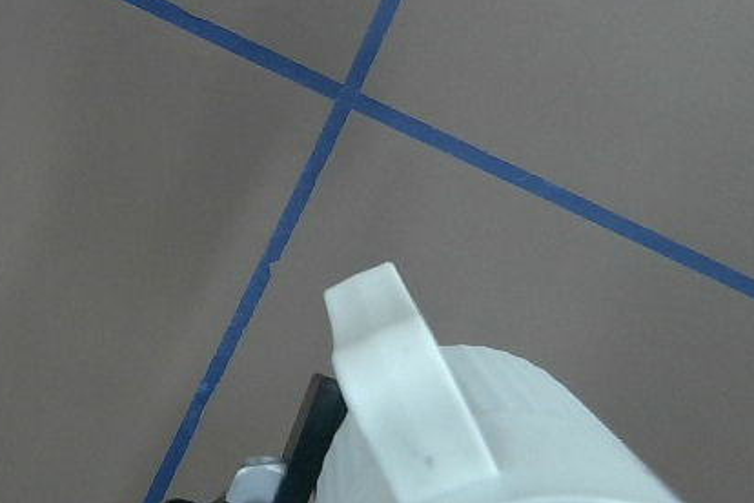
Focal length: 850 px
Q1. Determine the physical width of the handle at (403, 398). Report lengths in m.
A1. 0.021

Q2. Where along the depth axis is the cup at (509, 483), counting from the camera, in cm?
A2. 15.6

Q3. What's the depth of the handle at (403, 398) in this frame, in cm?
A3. 16.6

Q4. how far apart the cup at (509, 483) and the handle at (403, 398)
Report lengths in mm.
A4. 25

